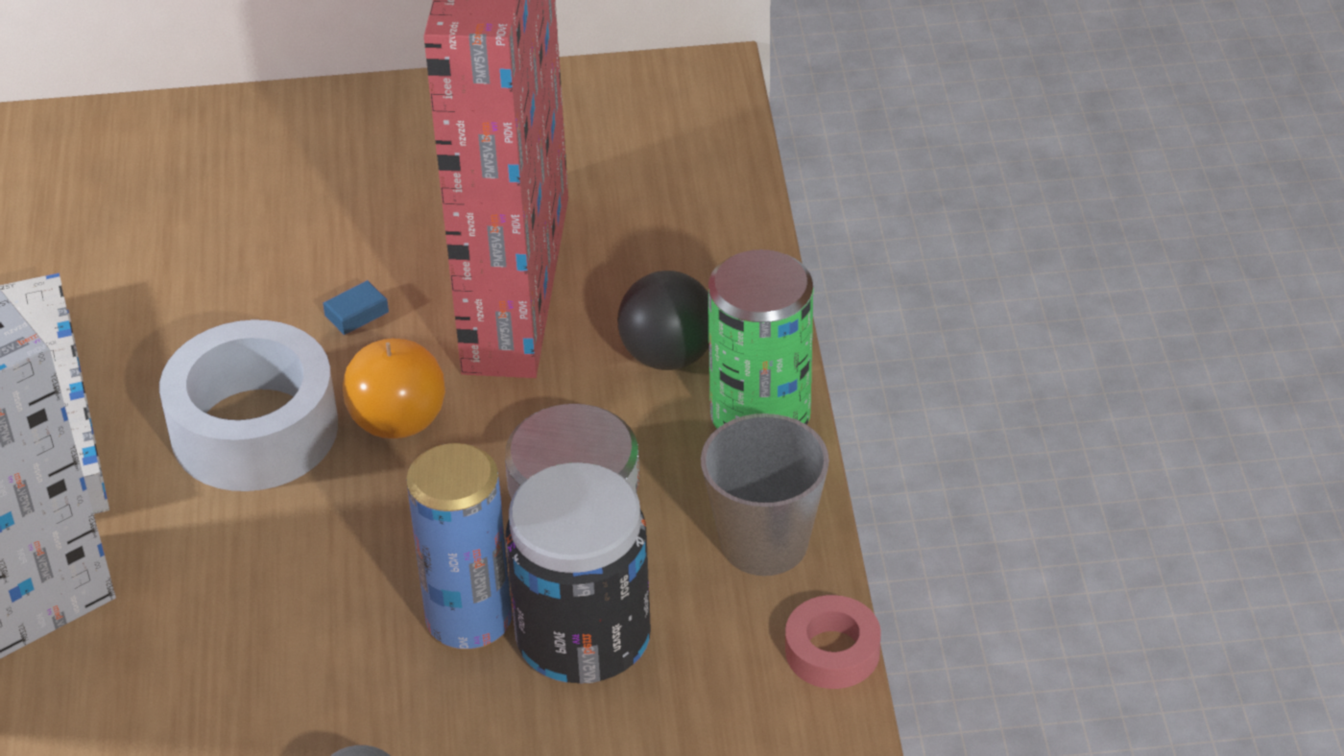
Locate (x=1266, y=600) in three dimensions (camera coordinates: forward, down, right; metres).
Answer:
(2.465, 0.209, 0.559)

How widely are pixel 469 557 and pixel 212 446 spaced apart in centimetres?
22.8

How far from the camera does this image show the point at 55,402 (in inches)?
59.27

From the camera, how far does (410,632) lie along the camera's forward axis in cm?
160.8

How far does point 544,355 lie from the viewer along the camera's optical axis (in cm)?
177.8

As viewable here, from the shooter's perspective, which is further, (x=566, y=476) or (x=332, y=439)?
(x=332, y=439)

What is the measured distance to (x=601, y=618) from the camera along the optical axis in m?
1.531

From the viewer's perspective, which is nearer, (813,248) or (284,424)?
(284,424)

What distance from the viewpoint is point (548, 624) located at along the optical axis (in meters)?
1.536

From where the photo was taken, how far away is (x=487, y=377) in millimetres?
1764

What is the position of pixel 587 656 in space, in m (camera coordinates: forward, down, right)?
(1.552, 0.165, -0.050)

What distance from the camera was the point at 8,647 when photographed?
159.8cm

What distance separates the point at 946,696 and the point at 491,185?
3.047 feet

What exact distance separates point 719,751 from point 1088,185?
148.2 cm

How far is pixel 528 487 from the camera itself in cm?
153.3

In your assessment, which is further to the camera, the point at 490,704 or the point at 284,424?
the point at 284,424

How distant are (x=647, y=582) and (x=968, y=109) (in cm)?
153.3

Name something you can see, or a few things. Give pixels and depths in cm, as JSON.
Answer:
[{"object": "box", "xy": [498, 173], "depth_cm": 163.5}, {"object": "cup", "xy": [764, 475], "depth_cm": 165.1}]
